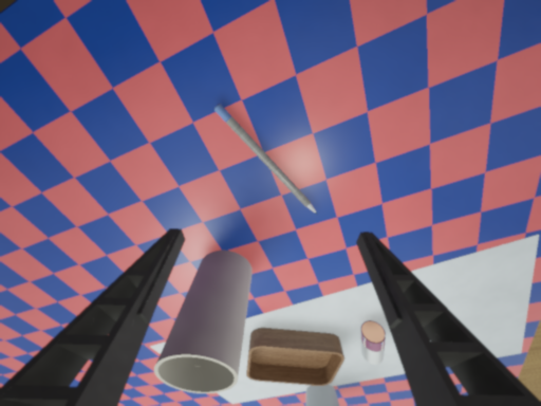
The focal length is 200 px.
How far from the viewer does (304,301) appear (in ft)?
0.971

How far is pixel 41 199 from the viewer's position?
0.223 meters

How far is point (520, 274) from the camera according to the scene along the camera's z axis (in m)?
0.259

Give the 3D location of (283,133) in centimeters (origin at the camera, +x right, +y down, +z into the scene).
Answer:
(1.2, -6.2, 18.3)

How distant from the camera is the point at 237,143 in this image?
0.188m

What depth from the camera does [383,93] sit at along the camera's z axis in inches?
6.52

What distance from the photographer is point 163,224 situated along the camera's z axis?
9.25 inches

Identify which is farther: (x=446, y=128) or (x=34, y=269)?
(x=34, y=269)

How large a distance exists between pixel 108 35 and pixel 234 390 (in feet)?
2.036

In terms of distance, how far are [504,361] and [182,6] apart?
67.5 cm

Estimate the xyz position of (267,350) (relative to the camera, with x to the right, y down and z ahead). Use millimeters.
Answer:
(-5, 261, 358)

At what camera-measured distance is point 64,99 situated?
17.4 cm

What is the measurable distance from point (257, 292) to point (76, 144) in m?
0.264

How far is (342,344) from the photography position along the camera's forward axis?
348 millimetres

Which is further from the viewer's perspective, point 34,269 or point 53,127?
point 34,269

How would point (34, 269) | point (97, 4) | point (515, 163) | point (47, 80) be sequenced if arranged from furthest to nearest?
1. point (34, 269)
2. point (515, 163)
3. point (47, 80)
4. point (97, 4)

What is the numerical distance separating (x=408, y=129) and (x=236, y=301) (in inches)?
8.94
